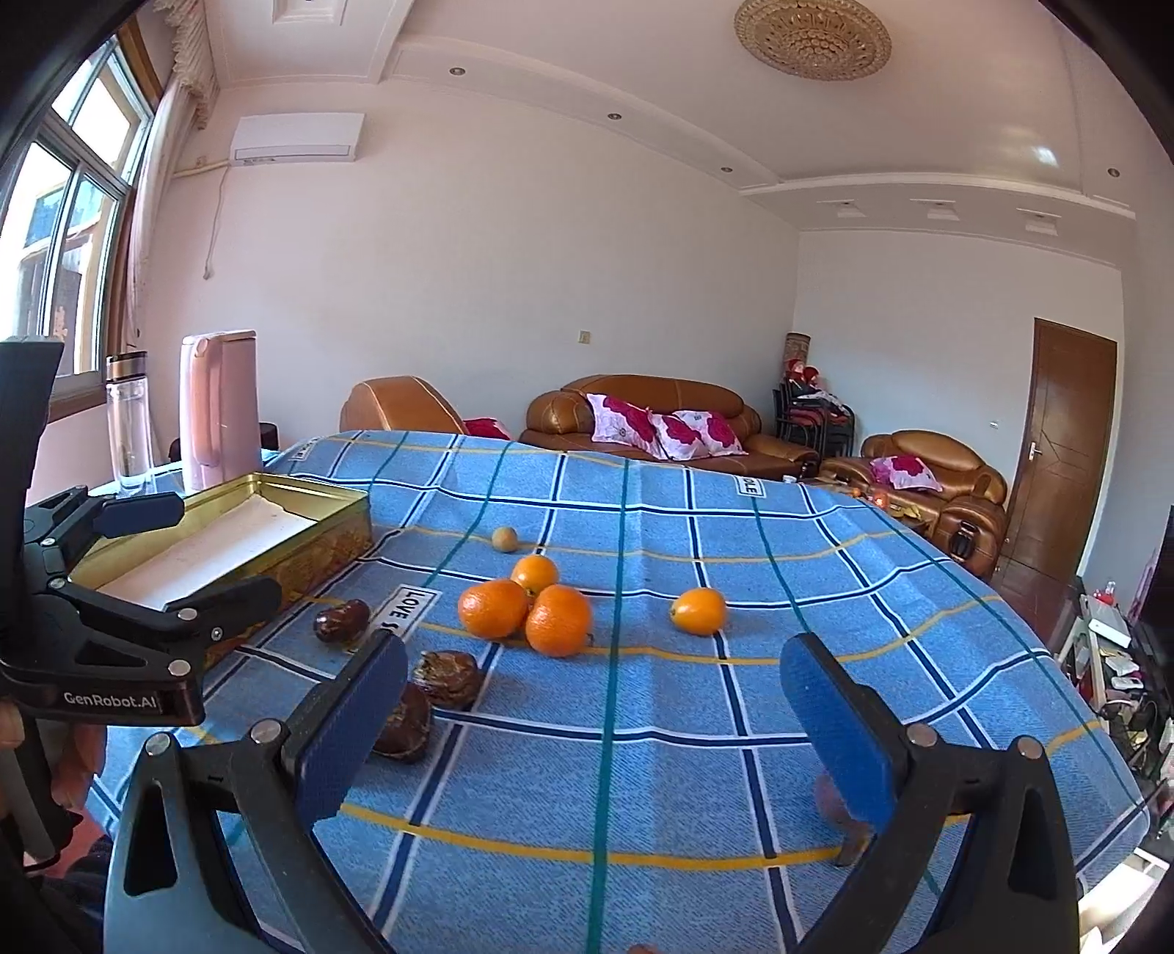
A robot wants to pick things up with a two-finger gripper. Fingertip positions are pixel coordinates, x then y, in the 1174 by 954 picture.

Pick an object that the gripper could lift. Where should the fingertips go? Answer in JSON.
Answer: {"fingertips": [[309, 652], [373, 615]]}

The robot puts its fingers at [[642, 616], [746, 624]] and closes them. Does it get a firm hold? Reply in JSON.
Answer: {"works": true}

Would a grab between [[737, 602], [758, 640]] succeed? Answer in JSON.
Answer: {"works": false, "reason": "misses"}

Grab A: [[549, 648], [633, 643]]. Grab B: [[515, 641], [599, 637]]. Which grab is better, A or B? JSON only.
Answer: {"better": "B", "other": "finger_hits_object"}

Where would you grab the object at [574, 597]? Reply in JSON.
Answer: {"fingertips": [[511, 634], [606, 641]]}

